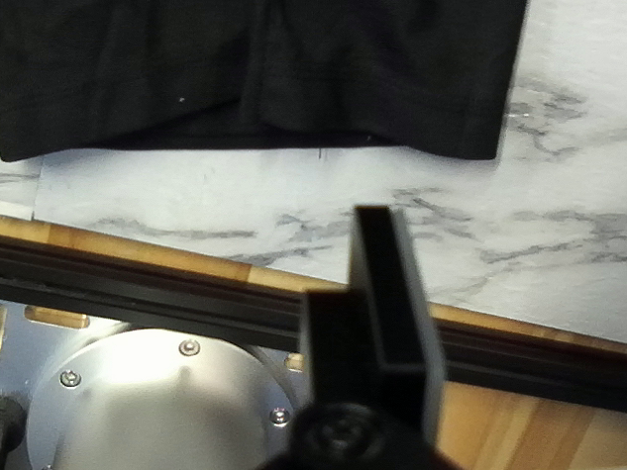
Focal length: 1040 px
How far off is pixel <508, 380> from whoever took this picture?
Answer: Its depth is about 47.5 centimeters.
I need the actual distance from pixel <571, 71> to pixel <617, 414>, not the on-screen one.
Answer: Approximately 18.4 centimeters.
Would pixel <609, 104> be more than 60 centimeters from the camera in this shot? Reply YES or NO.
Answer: NO
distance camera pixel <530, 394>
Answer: The camera is 47.9 centimeters from pixel <530, 394>.
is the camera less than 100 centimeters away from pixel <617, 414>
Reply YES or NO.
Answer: YES
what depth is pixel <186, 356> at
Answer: 44.9 centimeters, roughly.
